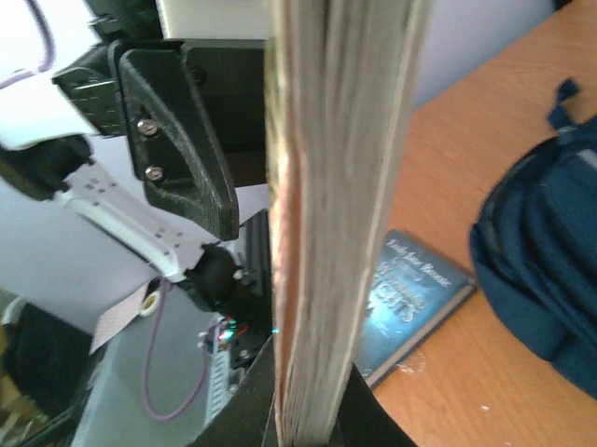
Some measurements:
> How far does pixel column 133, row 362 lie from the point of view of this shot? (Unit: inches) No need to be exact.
Roughly 30 inches.
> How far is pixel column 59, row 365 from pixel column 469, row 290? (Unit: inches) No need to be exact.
Roughly 41 inches.
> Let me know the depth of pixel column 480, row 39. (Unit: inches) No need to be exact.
Roughly 28 inches.
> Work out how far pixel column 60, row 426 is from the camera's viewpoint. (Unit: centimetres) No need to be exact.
Roughly 75 centimetres.
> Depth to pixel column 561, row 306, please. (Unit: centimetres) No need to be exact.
Roughly 29 centimetres.
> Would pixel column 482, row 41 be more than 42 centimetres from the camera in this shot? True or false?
True.
